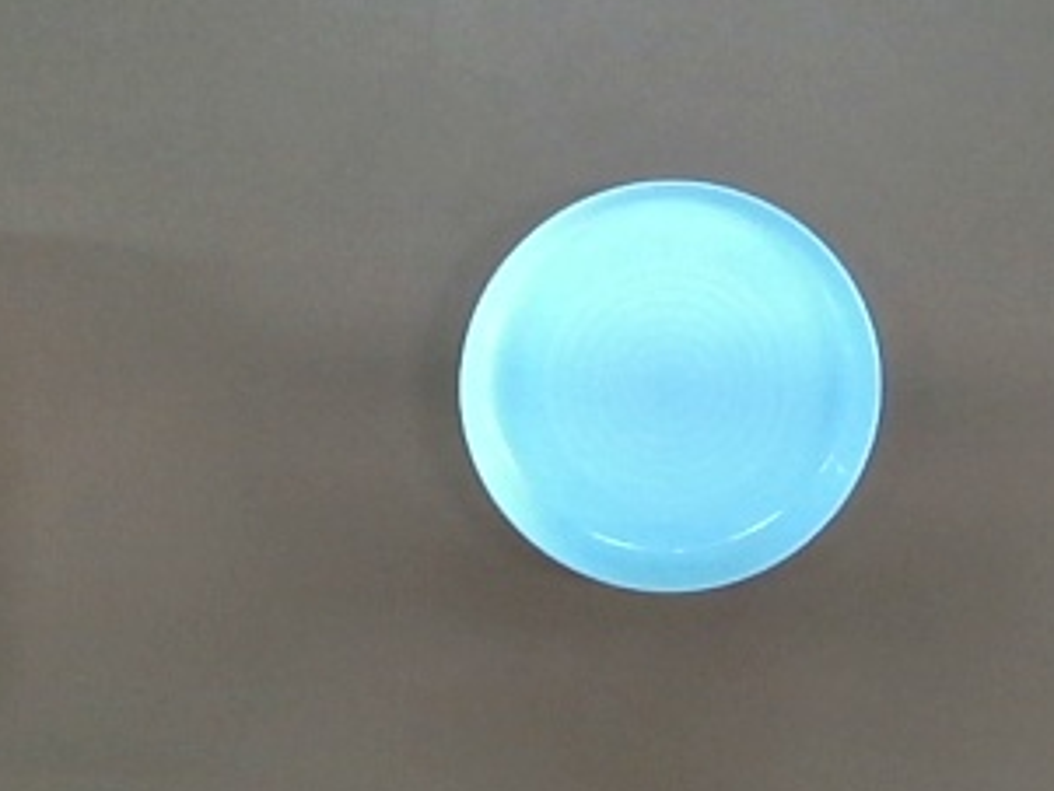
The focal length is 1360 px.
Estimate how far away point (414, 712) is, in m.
0.653
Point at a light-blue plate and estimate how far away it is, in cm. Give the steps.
Location: (674, 348)
Edges: (460, 386), (880, 386)
Apparent span = 880 - 460 = 420 px
True span ~ 18.5 cm
Distance = focal length * true span / apparent span = 1360 * 18.5 / 420 = 59.9 cm
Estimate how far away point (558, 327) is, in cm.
60.4
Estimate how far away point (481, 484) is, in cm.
62.6
